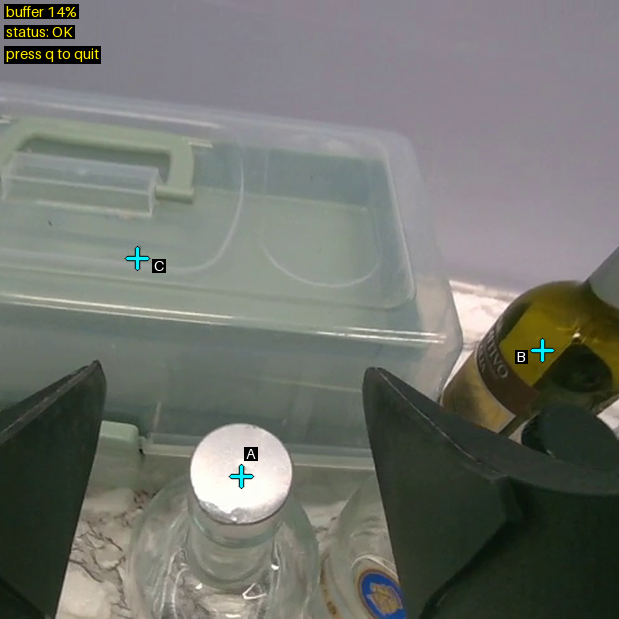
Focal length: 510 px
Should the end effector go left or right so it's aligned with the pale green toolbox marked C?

left

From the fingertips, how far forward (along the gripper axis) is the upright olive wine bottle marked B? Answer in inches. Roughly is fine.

3 in

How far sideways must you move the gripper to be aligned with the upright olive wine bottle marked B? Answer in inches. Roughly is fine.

6 in right

